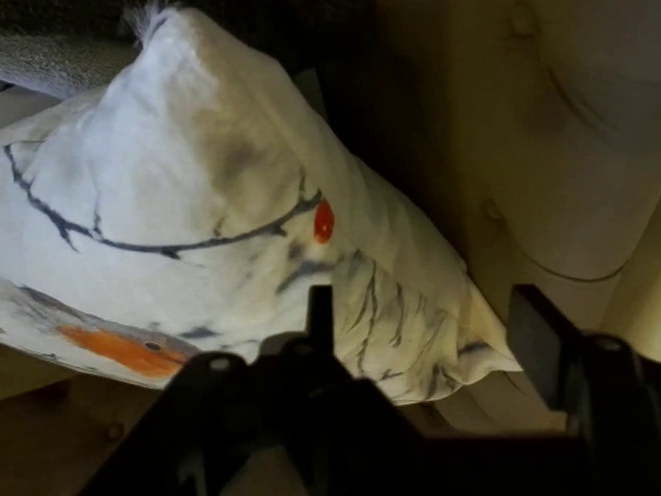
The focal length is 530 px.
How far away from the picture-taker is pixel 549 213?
0.385 meters

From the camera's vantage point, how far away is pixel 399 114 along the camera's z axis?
45.8 centimetres

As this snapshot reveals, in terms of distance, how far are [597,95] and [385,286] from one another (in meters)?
0.169

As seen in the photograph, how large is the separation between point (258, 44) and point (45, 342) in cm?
25.3

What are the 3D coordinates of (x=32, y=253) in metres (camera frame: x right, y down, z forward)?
(-0.154, 0.003, 0.273)

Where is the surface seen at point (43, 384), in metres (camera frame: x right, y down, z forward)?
(-0.382, 0.182, 0.704)

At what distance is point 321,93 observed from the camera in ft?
1.651

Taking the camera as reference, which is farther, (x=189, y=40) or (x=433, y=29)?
(x=433, y=29)

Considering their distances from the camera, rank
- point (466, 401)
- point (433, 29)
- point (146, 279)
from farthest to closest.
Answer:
point (466, 401) > point (433, 29) > point (146, 279)

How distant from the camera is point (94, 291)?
26.9 cm

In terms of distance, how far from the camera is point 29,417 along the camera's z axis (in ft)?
2.370

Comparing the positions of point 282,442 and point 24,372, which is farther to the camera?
point 24,372

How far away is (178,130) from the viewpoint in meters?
0.192

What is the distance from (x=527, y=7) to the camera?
1.036ft

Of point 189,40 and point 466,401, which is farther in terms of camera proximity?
point 466,401

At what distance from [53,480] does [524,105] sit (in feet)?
2.260

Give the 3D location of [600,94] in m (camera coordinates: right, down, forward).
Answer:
(0.158, -0.090, 0.311)

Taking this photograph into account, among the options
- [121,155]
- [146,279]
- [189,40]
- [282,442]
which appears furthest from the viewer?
[146,279]

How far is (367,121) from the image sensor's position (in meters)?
0.498

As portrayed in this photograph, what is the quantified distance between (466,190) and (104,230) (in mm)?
305

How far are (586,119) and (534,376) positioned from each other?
23.2 centimetres

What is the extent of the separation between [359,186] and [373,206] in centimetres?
2.2

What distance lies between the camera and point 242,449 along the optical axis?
0.115m
